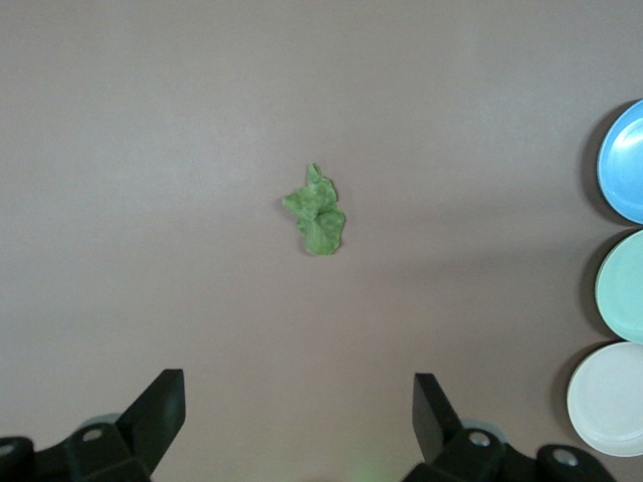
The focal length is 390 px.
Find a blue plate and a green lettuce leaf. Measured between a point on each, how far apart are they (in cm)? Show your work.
Blue plate: at (621, 150), depth ≈ 59.4 cm
Green lettuce leaf: at (313, 203), depth ≈ 61.3 cm
Offset across the image ≈ 48.1 cm
Depth offset = 61.3 - 59.4 = 1.9 cm
Distance = √(offset across the image² + depth offset²) = √(48.1² + 1.9²) = 48.1 cm
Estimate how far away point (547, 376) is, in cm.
66.4
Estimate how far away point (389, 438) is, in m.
0.68
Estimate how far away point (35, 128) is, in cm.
60.2
